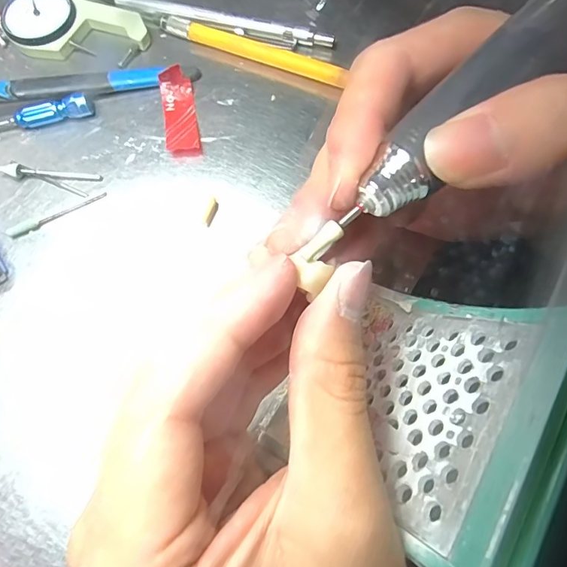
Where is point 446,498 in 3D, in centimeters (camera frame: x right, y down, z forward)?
(4.1, 5.4, 11.5)

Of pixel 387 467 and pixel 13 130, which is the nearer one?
pixel 387 467

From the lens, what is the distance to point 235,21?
230 mm

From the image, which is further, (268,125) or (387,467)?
(268,125)

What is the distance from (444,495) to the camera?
0.379 ft

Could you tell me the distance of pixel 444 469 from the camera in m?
0.120

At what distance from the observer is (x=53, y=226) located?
20.1 centimetres

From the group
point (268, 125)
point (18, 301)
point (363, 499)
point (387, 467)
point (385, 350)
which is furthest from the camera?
point (268, 125)

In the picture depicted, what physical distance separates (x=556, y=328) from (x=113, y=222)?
0.177 m

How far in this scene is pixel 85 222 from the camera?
203mm

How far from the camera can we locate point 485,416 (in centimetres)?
12.0

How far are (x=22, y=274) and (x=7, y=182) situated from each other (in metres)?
0.049

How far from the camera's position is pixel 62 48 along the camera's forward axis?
0.747ft

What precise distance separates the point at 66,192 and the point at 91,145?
2.7 centimetres

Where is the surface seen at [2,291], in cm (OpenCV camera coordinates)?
(-12.2, 0.3, 19.2)

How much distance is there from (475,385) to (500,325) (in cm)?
2.0

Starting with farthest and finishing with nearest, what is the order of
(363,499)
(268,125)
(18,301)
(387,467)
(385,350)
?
(268,125) > (18,301) > (385,350) > (387,467) > (363,499)

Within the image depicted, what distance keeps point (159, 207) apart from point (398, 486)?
150mm

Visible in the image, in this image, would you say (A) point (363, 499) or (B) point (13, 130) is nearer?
(A) point (363, 499)

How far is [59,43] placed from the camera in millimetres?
227

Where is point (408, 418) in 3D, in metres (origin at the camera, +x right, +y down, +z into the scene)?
(0.038, 0.041, 0.139)

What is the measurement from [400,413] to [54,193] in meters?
0.178

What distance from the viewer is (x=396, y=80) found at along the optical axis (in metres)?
0.119
